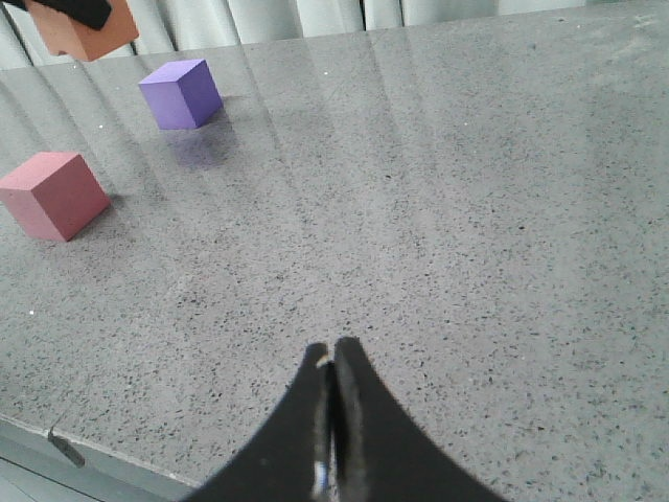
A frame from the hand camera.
[request] Suppose the gripper picks items starting from the bottom of the frame and working up. Which of the pink-red block at pixel [52, 194] or the purple cube at pixel [180, 91] does it pick second?
(1) the purple cube
(2) the pink-red block
[reply] 1
[request] Sorting the purple cube at pixel [180, 91] and the orange block at pixel [64, 33] by pixel x in descending order, which comes first, the orange block at pixel [64, 33] or the purple cube at pixel [180, 91]?
(1) the orange block
(2) the purple cube
[reply] 2
[request] Suppose the orange block at pixel [64, 33] gets carried past the purple cube at pixel [180, 91] to its far side. Would it go left or right across the image?
(1) left
(2) right
[reply] 2
